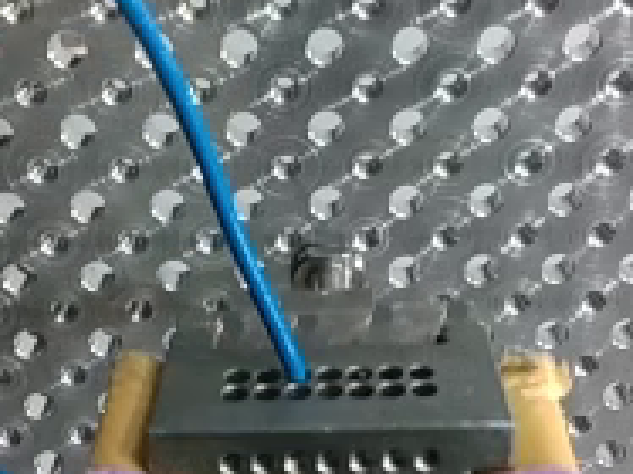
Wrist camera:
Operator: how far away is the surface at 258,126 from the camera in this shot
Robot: 24.8 centimetres
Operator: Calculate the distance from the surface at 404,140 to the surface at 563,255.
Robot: 5.3 centimetres
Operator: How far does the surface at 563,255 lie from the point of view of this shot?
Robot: 26.4 centimetres
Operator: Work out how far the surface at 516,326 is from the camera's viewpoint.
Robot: 27.3 centimetres
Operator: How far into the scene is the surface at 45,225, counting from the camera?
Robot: 25.8 centimetres
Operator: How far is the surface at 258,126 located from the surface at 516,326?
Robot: 8.8 centimetres
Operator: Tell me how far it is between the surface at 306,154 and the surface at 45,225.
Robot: 6.9 centimetres
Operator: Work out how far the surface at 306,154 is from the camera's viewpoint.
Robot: 25.0 centimetres
